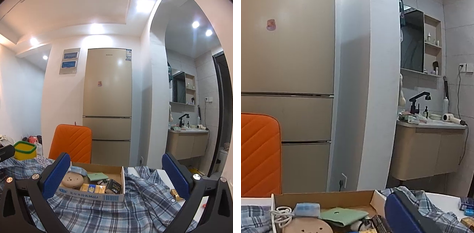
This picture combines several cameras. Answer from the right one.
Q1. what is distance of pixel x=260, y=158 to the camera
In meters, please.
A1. 0.63

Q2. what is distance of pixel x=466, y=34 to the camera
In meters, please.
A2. 1.99

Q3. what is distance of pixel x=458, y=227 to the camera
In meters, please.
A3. 0.38

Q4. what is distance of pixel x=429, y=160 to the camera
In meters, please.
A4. 1.69

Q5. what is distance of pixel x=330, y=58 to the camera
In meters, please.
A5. 1.15

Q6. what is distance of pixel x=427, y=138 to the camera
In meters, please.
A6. 1.62

